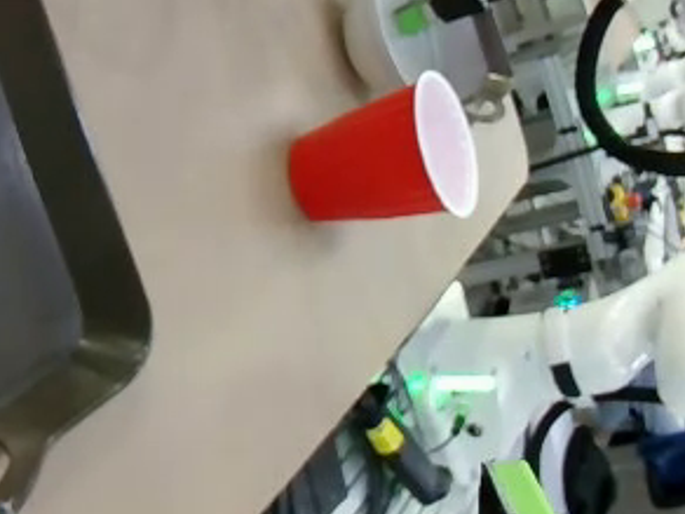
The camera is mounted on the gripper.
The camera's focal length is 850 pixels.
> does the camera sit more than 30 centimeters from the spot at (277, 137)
Yes
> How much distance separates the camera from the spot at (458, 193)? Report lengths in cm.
56.2 centimeters or so.
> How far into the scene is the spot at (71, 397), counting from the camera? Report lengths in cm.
It's roughly 35.5 centimeters from the lens.
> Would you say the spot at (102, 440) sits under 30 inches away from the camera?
Yes
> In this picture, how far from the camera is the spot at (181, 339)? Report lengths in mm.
Maybe 449 millimeters.
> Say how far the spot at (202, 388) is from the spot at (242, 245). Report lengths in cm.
Roughly 9.9 centimeters.
